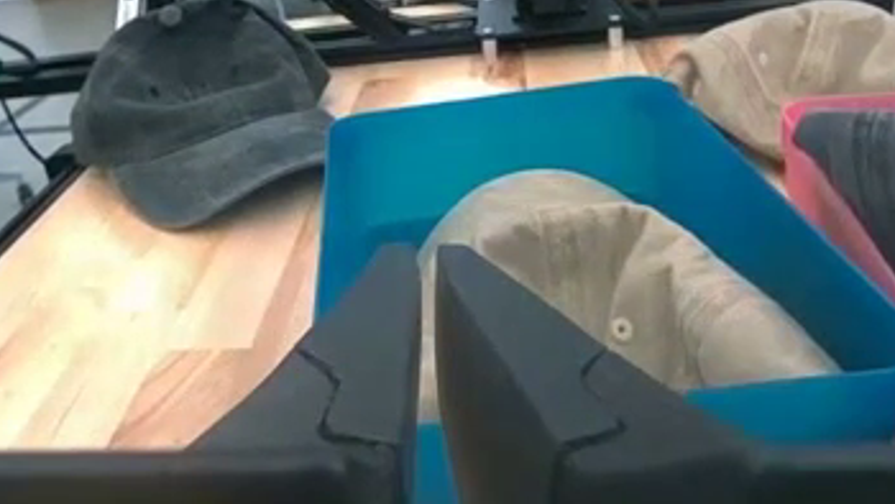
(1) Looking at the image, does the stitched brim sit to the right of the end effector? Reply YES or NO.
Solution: NO.
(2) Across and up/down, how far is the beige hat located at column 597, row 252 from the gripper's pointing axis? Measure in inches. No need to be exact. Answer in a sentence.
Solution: Go 3 inches right and 4 inches down.
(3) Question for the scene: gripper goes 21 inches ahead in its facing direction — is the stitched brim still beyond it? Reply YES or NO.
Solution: NO.
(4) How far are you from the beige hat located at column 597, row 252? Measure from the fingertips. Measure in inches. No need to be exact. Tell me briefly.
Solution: 10 inches away.
